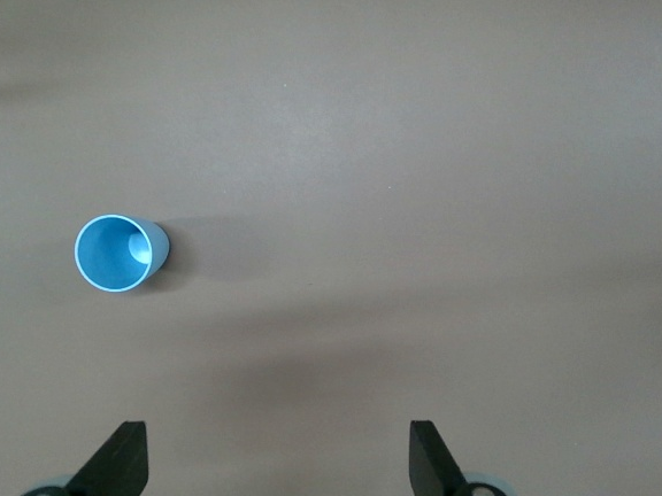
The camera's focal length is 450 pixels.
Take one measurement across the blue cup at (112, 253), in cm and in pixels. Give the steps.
True span ≈ 9.8 cm
Edges: (75, 253), (167, 253)
Span in the image = 167 - 75 = 92 px
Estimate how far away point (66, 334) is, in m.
0.574
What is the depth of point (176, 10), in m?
0.520
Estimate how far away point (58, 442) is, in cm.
59.5
